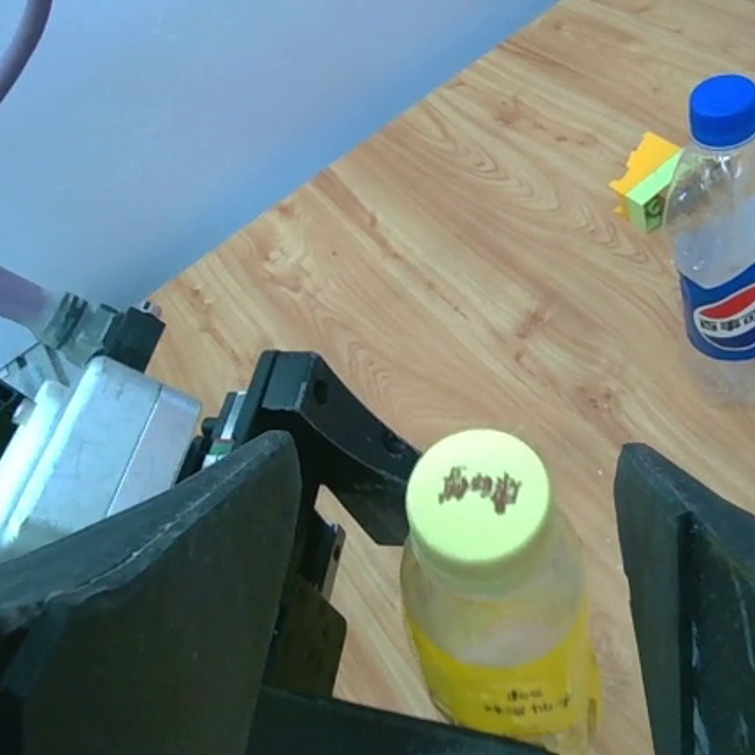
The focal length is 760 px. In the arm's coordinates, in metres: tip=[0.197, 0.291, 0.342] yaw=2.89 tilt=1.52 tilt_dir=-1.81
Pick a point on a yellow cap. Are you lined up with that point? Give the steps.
Yellow cap: at (478, 480)
Going straight down, the gripper lands at: (458, 459)
Offset right in the image: about 0.003 m
Offset up in the image: about -0.005 m
Image right, in the arm's axes = (cos(yaw), sin(yaw)) = (cos(2.89), sin(2.89)) = (-0.969, 0.249)
Image up, in the arm's axes = (-sin(yaw), cos(yaw)) = (-0.249, -0.969)
Move = offset right * image right + offset up * image up = 0.003 * (-0.969, 0.249) + (-0.005) * (-0.249, -0.969) = (-0.002, 0.006) m
New position = tip + move = (0.197, 0.291) + (-0.002, 0.006) = (0.195, 0.297) m
Distance to move = sqrt((-0.002)^2 + 0.006^2) = 0.006 m
Lined up (within 0.02 m)? 0.006 < 0.02, so yes
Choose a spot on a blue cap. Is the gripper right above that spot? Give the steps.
Blue cap: at (726, 97)
Going straight down, the gripper lands at: (458, 459)
Offset right in the image: about 0.089 m
Offset up in the image: about 0.214 m
Image right, in the arm's axes = (cos(yaw), sin(yaw)) = (cos(2.89), sin(2.89)) = (-0.969, 0.249)
Image up, in the arm's axes = (-sin(yaw), cos(yaw)) = (-0.249, -0.969)
Move = offset right * image right + offset up * image up = 0.089 * (-0.969, 0.249) + 0.214 * (-0.249, -0.969) = (-0.140, -0.185) m
New position = tip + move = (0.197, 0.291) + (-0.140, -0.185) = (0.057, 0.106) m
Distance to move = sqrt((-0.140)^2 + (-0.185)^2) = 0.232 m
Lined up (within 0.02 m)? 0.232 >= 0.02, so no
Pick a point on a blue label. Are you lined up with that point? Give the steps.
Blue label: at (731, 313)
Going straight down, the gripper lands at: (458, 459)
Offset right in the image: about 0.084 m
Offset up in the image: about 0.188 m
Image right, in the arm's axes = (cos(yaw), sin(yaw)) = (cos(2.89), sin(2.89)) = (-0.969, 0.249)
Image up, in the arm's axes = (-sin(yaw), cos(yaw)) = (-0.249, -0.969)
Move = offset right * image right + offset up * image up = 0.084 * (-0.969, 0.249) + 0.188 * (-0.249, -0.969) = (-0.128, -0.161) m
New position = tip + move = (0.197, 0.291) + (-0.128, -0.161) = (0.069, 0.130) m
Distance to move = sqrt((-0.128)^2 + (-0.161)^2) = 0.206 m
Lined up (within 0.02 m)? 0.206 >= 0.02, so no
